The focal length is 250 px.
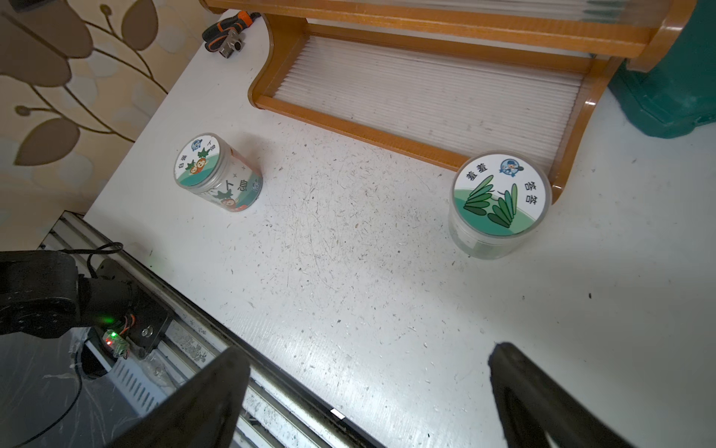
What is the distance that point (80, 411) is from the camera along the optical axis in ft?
1.208

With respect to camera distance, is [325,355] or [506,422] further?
[325,355]

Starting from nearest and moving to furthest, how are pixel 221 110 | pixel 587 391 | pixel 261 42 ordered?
pixel 587 391
pixel 221 110
pixel 261 42

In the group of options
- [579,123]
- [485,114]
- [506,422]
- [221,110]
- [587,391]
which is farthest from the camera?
[221,110]

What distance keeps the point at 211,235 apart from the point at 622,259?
1.784 feet

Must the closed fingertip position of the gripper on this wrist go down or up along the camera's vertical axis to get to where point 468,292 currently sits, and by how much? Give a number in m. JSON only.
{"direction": "down", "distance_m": 0.028}

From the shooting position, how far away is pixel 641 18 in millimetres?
164

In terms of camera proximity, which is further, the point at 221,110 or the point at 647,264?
the point at 221,110

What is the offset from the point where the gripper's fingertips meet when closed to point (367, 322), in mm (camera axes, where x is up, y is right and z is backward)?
(-67, 4, -211)

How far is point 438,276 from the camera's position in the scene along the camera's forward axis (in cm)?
30.1

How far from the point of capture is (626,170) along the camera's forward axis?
0.934 feet

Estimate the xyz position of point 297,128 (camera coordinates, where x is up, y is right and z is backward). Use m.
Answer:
(0.149, -0.117, -0.439)

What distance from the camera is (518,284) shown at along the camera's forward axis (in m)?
0.277

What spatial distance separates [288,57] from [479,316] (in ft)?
1.712

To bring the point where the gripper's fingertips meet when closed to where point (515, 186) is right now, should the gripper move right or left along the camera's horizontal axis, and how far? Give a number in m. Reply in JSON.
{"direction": "right", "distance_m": 0.137}

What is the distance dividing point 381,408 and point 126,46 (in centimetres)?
81.1

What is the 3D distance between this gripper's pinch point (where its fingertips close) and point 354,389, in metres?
0.233

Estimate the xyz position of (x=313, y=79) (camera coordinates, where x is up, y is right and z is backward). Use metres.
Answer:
(0.242, -0.094, -0.466)

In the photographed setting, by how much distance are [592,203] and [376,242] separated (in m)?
0.251

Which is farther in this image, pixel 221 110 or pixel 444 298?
pixel 221 110

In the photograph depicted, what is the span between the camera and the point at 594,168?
29.4 centimetres

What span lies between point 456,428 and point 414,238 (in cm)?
18.9

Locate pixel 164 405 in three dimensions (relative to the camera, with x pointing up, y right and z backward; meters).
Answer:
(-0.045, -0.052, -0.065)

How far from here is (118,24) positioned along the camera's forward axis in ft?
1.719

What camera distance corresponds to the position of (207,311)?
0.370 m

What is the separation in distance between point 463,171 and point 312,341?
25.8 cm

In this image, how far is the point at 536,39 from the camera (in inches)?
7.48
